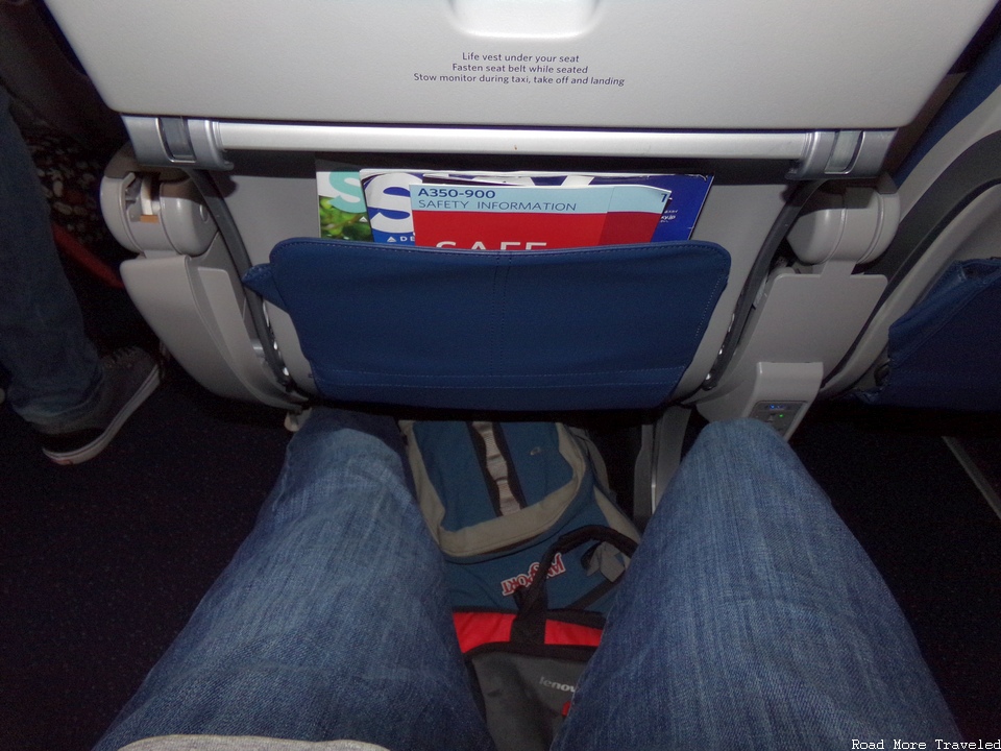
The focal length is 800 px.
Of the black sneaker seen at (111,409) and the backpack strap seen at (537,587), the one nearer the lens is the backpack strap.
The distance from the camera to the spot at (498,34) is 44.3 centimetres.
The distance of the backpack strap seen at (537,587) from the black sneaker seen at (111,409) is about 66.5 centimetres.
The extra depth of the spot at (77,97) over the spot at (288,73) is 84.8 centimetres.
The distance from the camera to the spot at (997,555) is 101.4 centimetres.
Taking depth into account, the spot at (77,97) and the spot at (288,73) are 106.0 centimetres apart.
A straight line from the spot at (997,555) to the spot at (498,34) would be 95.0 centimetres long.
